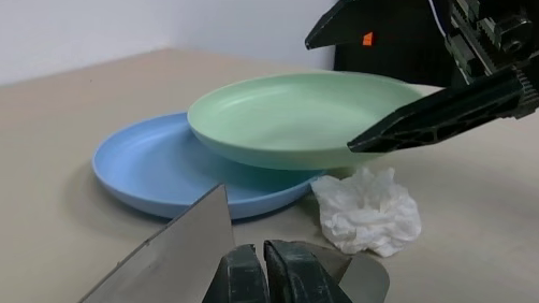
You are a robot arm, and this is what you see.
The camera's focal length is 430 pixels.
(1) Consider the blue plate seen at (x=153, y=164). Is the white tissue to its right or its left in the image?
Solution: Right.
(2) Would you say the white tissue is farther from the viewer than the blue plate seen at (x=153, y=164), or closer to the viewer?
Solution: Closer.
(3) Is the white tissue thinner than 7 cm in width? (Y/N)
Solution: Y.
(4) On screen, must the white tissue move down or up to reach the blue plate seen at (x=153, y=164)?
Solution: Up.
